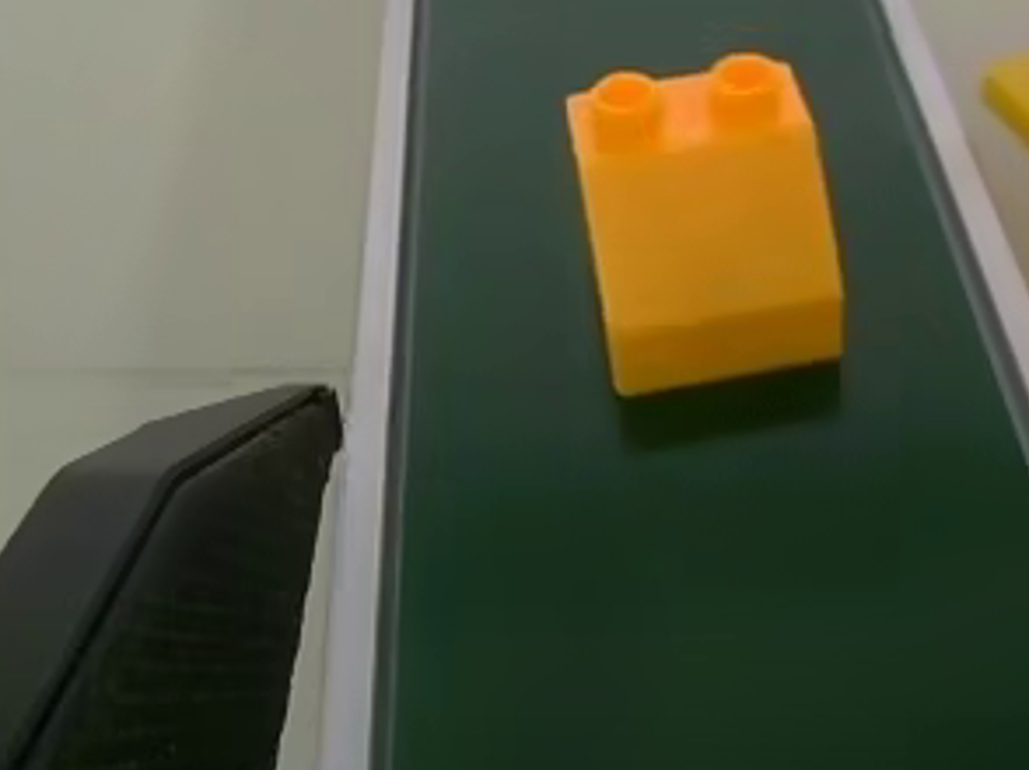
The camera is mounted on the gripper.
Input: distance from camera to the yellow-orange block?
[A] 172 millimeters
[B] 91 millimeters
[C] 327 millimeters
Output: [A] 172 millimeters
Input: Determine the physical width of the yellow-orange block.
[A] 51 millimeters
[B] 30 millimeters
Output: [B] 30 millimeters
